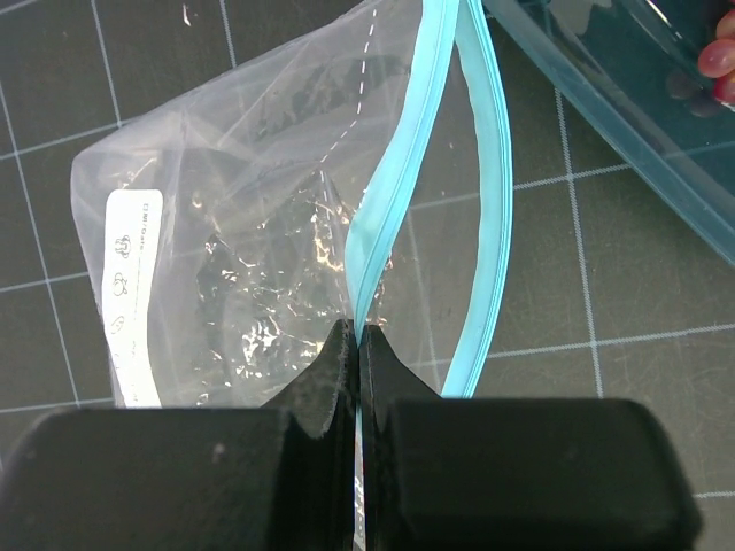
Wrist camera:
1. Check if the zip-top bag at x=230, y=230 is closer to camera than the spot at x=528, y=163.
Nope.
